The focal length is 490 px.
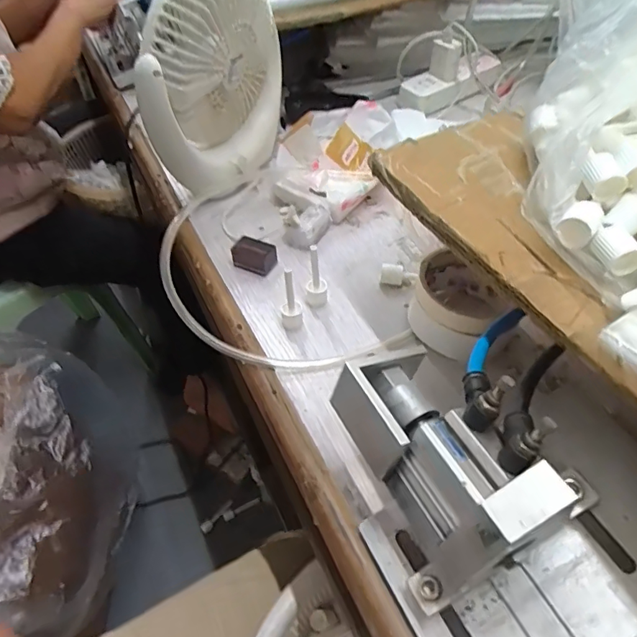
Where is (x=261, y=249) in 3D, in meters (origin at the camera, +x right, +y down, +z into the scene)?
(-0.056, -0.067, 0.476)

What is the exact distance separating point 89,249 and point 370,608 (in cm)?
81.3

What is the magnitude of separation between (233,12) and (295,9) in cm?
17.9

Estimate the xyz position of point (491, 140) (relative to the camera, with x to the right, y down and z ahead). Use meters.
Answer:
(0.126, -0.130, 0.359)

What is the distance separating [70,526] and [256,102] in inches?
22.47

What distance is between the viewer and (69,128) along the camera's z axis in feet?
3.372

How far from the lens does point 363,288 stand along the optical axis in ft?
1.513

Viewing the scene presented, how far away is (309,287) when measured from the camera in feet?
1.438

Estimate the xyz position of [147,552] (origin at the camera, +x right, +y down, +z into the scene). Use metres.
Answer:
(-0.357, 0.489, 1.014)

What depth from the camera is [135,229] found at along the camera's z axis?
0.928m

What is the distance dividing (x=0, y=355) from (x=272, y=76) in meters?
0.563

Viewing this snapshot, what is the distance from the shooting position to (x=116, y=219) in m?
0.917

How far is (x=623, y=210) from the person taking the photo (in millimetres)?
268

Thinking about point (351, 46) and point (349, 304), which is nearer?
point (349, 304)

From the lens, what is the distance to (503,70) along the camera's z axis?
0.707 m

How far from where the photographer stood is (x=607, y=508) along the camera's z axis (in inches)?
10.24

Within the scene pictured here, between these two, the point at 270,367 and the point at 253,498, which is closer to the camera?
the point at 270,367

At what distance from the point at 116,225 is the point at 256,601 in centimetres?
71.1

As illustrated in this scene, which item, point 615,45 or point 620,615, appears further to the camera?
point 615,45

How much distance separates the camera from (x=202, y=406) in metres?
1.066

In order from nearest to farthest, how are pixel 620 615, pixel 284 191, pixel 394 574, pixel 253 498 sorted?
1. pixel 620 615
2. pixel 394 574
3. pixel 284 191
4. pixel 253 498

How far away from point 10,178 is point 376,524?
800mm

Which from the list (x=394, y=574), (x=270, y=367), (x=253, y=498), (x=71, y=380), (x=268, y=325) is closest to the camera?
(x=394, y=574)
